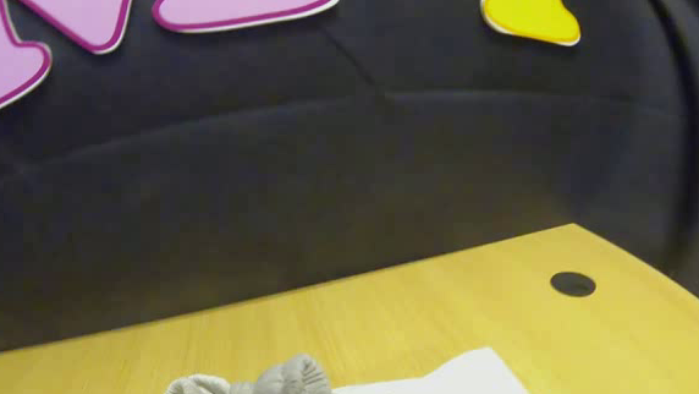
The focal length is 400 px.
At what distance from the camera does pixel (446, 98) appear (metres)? 0.435 m.
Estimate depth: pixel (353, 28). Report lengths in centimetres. 36.9 cm.
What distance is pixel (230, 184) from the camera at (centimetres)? 39.9 cm.
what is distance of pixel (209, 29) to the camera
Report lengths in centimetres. 32.4 cm.
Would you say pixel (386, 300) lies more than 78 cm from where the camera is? No.
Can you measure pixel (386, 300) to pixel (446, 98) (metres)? 0.268 m.
